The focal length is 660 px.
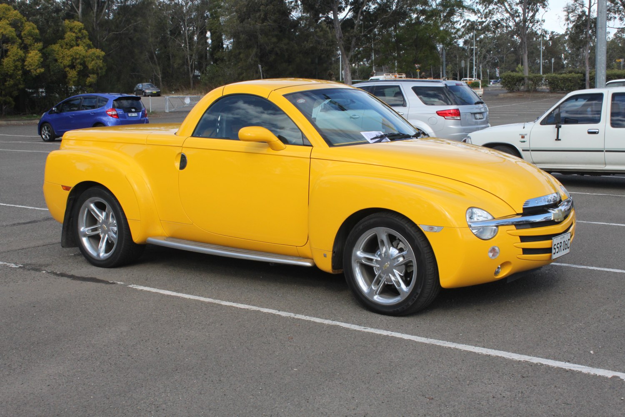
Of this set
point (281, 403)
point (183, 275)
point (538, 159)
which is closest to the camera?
point (281, 403)

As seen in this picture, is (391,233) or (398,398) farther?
(391,233)

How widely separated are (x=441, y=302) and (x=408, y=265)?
0.53m

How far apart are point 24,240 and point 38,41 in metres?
30.0

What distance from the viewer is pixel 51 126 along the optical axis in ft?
75.3

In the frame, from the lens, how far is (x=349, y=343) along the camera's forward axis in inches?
170

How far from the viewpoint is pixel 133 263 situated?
21.3 ft

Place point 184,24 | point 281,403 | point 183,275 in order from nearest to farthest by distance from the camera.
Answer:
1. point 281,403
2. point 183,275
3. point 184,24

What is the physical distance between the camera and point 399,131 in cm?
588

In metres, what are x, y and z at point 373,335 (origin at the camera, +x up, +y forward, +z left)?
(-0.86, 4.45, -0.41)

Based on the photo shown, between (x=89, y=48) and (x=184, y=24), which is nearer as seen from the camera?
(x=89, y=48)

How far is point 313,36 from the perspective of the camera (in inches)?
2213

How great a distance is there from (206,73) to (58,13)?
4002 cm

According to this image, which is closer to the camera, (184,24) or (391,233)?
(391,233)

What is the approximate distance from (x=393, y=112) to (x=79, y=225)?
3255 millimetres

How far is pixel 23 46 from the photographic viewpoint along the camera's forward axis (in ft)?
109

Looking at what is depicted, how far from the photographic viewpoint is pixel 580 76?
55125 mm

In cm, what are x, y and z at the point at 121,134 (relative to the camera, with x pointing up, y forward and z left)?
(72, 636, 185)

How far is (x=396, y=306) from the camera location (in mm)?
4754

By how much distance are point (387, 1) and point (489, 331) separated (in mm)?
48318

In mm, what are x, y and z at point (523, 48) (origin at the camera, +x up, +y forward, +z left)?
(15114, 62312, -20013)

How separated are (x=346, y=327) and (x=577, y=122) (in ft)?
25.6

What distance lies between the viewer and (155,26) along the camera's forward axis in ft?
261
